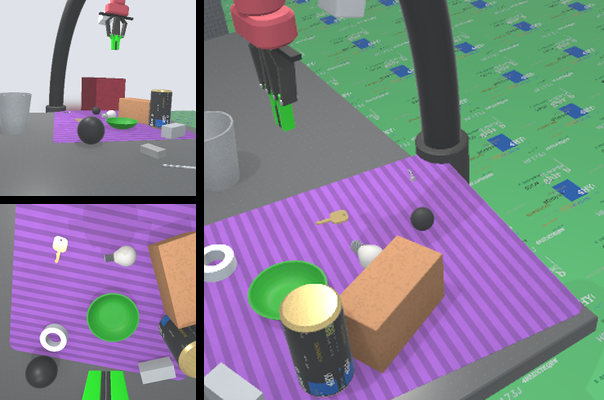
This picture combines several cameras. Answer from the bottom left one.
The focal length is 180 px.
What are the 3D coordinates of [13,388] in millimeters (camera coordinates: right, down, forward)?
(-204, 209, 444)

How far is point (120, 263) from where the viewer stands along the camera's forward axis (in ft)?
1.022

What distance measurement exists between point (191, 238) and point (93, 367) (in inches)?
12.73

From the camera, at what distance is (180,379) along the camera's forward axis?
409 millimetres

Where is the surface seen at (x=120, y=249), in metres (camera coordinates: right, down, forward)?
(0.039, -0.090, 0.306)

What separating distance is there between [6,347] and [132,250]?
34.1 cm

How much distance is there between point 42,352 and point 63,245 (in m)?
0.238

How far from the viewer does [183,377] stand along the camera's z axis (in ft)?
1.334

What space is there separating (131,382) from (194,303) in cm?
24.6

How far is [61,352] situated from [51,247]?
0.742 feet

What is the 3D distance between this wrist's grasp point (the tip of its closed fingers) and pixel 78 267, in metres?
0.257

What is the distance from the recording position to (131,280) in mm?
347

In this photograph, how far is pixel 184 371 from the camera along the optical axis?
0.262 meters

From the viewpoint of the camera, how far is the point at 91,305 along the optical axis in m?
0.343

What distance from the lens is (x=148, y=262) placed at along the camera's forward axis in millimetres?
335

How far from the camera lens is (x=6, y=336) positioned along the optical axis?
15.83 inches

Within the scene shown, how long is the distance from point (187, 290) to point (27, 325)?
0.319 meters

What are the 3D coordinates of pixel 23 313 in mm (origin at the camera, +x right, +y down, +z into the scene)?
(-155, 23, 382)

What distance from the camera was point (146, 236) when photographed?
0.322 metres
